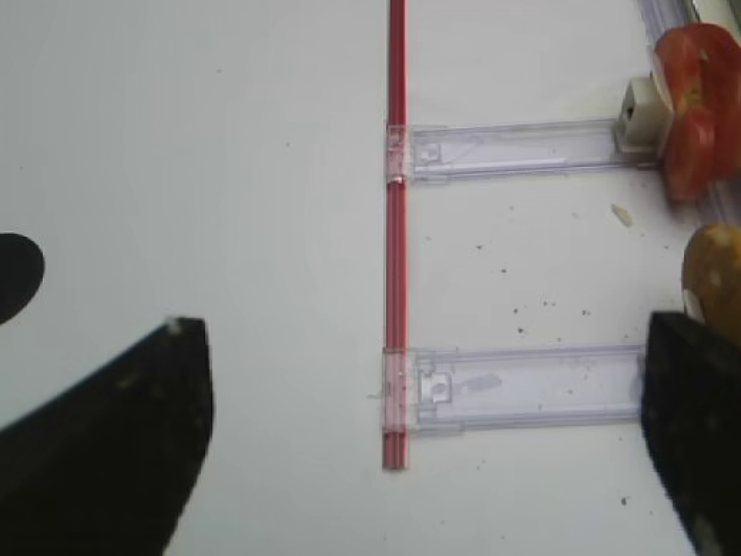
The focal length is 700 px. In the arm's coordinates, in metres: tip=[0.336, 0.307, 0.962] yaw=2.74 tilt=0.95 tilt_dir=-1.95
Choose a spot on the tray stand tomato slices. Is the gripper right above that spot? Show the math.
Tray stand tomato slices: pixel (700, 109)
Where the gripper would land: (442, 534)
Gap right in the picture ~ 0.124 m
Gap up in the picture ~ 0.167 m
Picture right, in the arm's axes = (cos(yaw), sin(yaw)) = (cos(2.74), sin(2.74)) = (-0.920, 0.391)
Picture up, in the arm's axes = (-sin(yaw), cos(yaw)) = (-0.391, -0.920)
Move = gap right * picture right + gap up * picture up = 0.124 * (-0.920, 0.391) + 0.167 * (-0.391, -0.920) = (-0.179, -0.105) m
New position = tip + move = (0.336, 0.307) + (-0.179, -0.105) = (0.157, 0.202) m
Length of the move = sqrt((-0.179)**2 + (-0.105)**2) = 0.208 m
Lined up (within 0.02 m)? 0.208 >= 0.02, so no
